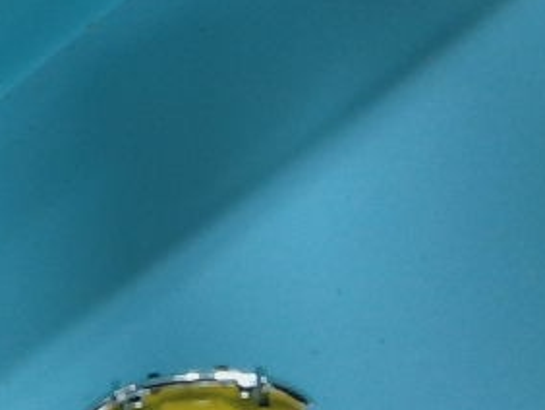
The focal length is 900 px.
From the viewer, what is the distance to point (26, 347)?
229 millimetres

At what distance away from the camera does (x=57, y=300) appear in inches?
9.05

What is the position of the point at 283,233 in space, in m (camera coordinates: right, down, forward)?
(0.003, 0.007, 0.236)

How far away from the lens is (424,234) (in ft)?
0.784

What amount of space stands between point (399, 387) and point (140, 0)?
0.120m

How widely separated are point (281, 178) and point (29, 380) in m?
0.084

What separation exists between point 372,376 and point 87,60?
11.0cm

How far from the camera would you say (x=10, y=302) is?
22.9cm

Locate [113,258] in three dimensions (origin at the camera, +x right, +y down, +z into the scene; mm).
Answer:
(-41, 14, 231)

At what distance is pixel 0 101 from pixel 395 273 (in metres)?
0.111

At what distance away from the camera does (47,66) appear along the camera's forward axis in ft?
0.753

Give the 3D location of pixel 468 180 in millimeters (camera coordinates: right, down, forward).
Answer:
(49, -6, 240)

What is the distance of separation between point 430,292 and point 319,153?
46 millimetres

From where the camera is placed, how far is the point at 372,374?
23.8 centimetres

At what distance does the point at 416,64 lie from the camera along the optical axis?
0.239m

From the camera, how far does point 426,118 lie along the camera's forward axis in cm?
23.9

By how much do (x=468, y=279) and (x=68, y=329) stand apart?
104 mm

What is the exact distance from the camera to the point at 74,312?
23.0 cm
